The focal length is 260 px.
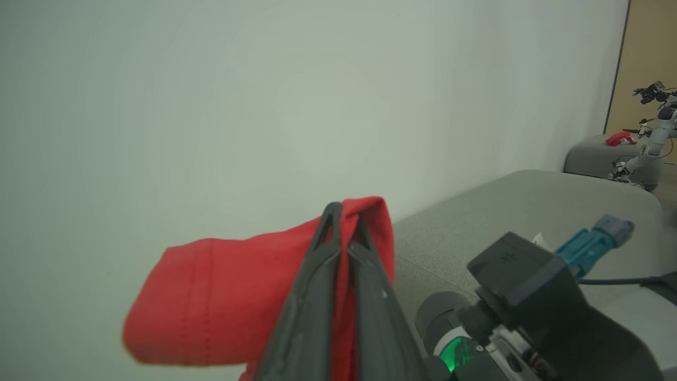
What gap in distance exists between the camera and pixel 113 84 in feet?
1.115

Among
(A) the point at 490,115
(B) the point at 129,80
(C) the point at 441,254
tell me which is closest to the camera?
(B) the point at 129,80

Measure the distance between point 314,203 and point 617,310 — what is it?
60.4 cm

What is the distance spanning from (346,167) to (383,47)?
11.41 inches

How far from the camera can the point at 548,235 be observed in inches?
24.15

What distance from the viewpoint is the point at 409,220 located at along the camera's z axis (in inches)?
31.39

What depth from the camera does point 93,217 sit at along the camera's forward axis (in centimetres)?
37.5

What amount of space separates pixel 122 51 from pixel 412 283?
0.634 meters

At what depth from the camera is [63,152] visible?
1.081 feet

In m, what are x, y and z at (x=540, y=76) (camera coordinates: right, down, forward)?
(0.852, -0.552, 1.065)

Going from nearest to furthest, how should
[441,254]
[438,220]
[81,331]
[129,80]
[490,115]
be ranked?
1. [129,80]
2. [81,331]
3. [441,254]
4. [438,220]
5. [490,115]

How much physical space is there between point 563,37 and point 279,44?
4.523 ft

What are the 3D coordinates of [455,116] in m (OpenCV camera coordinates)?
(0.362, -0.282, 0.813)

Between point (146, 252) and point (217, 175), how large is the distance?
0.588ft

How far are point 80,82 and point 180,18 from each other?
0.164 meters

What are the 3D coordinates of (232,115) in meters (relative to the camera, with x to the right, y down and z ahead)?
(-0.193, -0.159, 0.447)

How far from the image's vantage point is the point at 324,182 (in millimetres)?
611

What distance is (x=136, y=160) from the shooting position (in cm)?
38.4

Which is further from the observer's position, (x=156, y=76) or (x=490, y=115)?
(x=490, y=115)

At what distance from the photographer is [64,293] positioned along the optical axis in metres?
0.376

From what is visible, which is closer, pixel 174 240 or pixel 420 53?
pixel 174 240

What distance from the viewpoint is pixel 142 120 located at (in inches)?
14.68

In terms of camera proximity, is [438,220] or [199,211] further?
[438,220]
